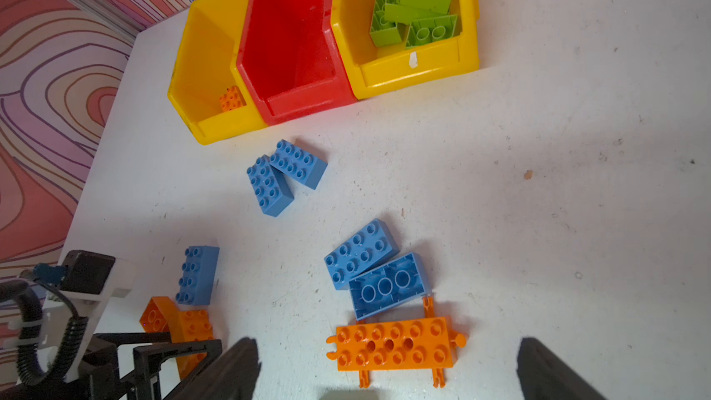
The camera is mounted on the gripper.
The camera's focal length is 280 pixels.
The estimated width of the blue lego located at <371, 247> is 3.2 cm.
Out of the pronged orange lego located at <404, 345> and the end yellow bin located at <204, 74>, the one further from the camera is the end yellow bin.
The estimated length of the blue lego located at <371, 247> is 6.6 cm.
